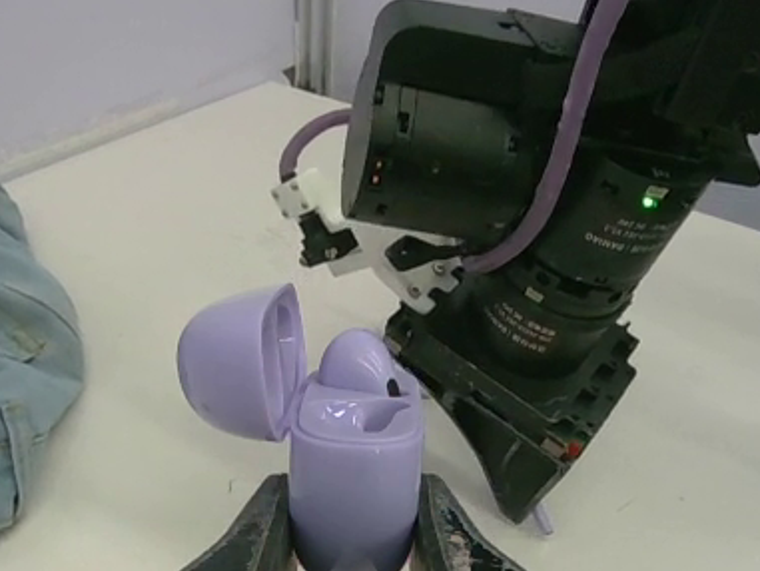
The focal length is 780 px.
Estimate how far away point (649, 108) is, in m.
0.23
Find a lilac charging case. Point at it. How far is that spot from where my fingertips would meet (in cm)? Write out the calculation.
Where the fingertips would meet: pixel (354, 490), depth ≈ 14.9 cm
Lilac charging case: pixel (352, 420), depth ≈ 11.7 cm
Forward = object depth - fingertip depth = 11.7 - 14.9 = -3.2 cm
Right of the fingertips ≈ 0.0 cm
Down from the fingertips ≈ -1.5 cm
Distance = √(forward² + right² + down²) = √((-3.2)² + 0.0² + (-1.5)²) = 3.5 cm
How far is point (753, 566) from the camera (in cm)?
39.1
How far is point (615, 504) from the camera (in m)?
0.42
